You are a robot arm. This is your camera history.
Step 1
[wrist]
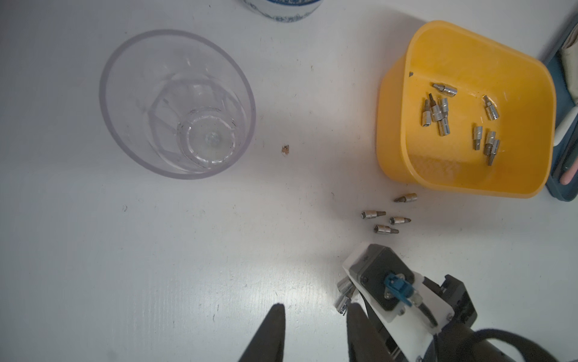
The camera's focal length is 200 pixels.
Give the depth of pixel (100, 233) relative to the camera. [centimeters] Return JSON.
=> {"answer_cm": 18.5}
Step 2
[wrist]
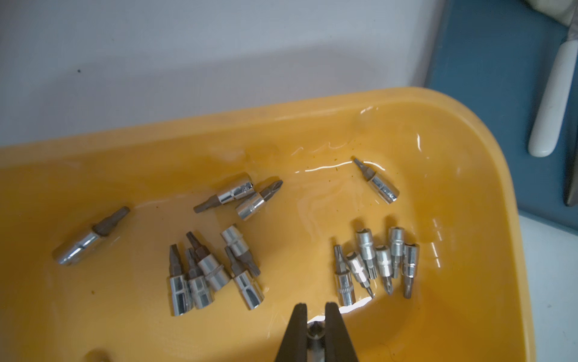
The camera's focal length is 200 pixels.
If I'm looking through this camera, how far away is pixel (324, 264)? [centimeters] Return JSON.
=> {"answer_cm": 14.4}
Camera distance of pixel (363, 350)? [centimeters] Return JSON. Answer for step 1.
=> {"answer_cm": 6.4}
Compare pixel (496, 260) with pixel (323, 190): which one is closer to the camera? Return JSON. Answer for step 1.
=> {"answer": "pixel (323, 190)"}
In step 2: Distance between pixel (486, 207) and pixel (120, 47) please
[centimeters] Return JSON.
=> {"answer_cm": 23.3}
